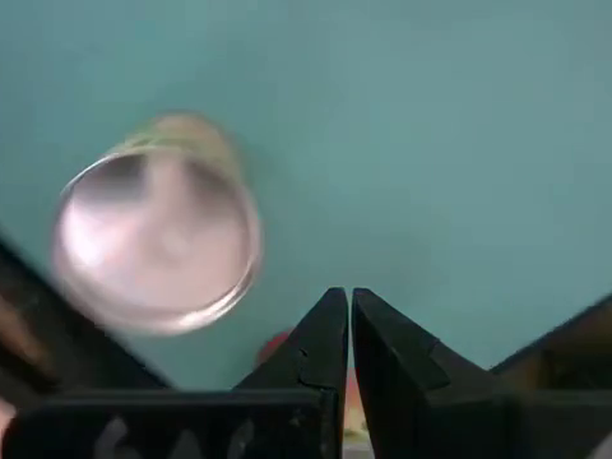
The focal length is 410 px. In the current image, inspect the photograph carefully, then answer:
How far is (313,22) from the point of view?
0.21 meters

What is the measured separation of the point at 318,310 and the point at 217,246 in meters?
0.07

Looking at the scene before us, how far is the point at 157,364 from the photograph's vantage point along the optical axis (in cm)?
27.3

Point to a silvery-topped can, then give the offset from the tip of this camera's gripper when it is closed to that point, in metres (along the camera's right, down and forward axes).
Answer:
[156, 235], offset (-0.063, -0.018, 0.034)

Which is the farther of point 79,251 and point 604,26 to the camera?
point 604,26

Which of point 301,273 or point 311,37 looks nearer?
point 311,37

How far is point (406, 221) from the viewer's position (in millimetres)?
271

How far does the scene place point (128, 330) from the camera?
25.9 centimetres

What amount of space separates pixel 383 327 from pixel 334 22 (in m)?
0.18

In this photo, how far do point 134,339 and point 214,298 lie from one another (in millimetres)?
141

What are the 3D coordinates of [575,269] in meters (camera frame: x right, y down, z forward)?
(0.215, 0.032, 0.324)

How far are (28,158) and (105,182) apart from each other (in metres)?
0.11

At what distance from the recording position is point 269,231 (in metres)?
0.25

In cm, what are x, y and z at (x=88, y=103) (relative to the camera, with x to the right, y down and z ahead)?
(-10.7, -6.2, 20.4)

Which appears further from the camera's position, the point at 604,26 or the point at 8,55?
the point at 604,26

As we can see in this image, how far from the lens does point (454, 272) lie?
0.30 meters

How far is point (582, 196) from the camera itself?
295 millimetres

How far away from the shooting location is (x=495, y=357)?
346mm
